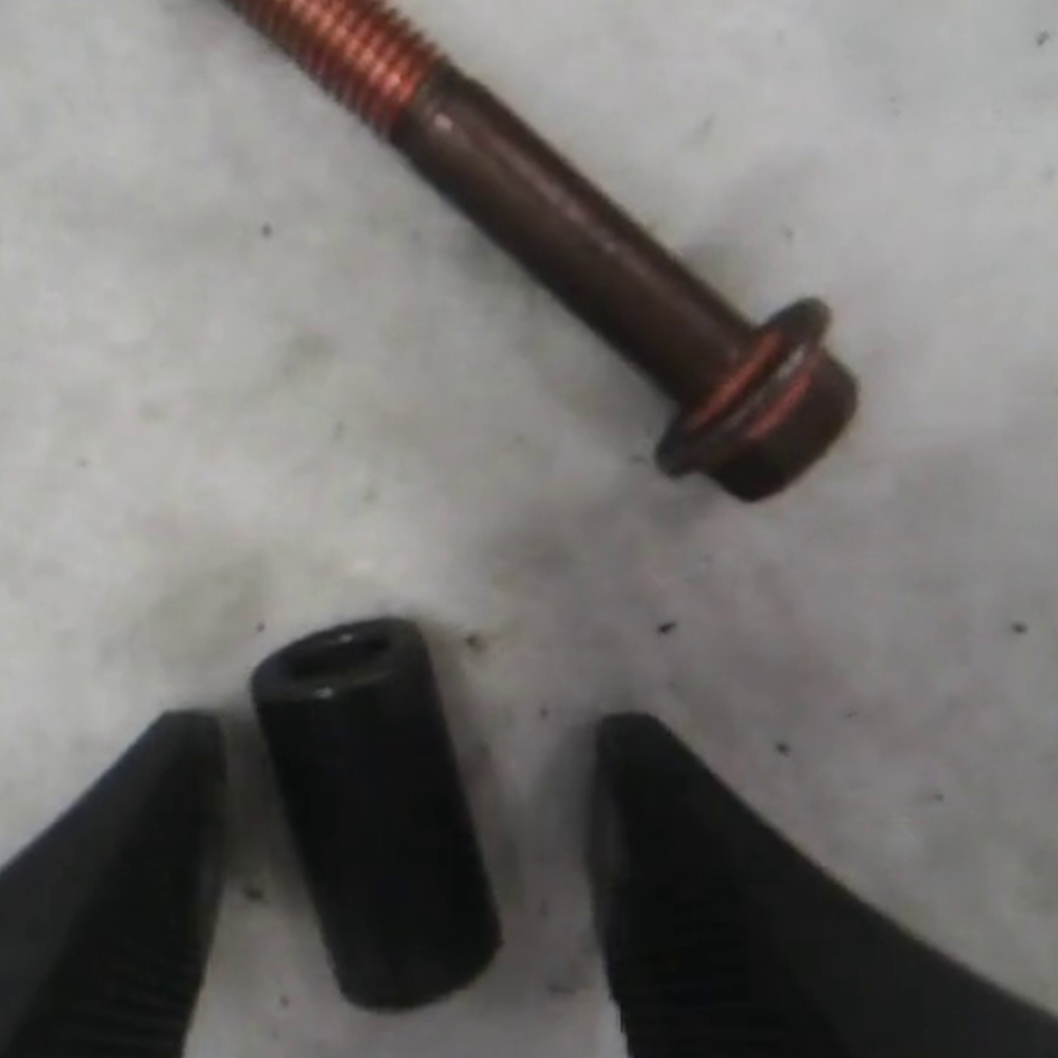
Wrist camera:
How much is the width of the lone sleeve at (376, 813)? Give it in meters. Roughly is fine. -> Roughly 0.02 m
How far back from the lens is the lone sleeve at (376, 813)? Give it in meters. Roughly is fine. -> Roughly 0.11 m
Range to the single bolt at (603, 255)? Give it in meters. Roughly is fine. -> Roughly 0.10 m
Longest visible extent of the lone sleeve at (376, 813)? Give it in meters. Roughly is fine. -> Roughly 0.04 m
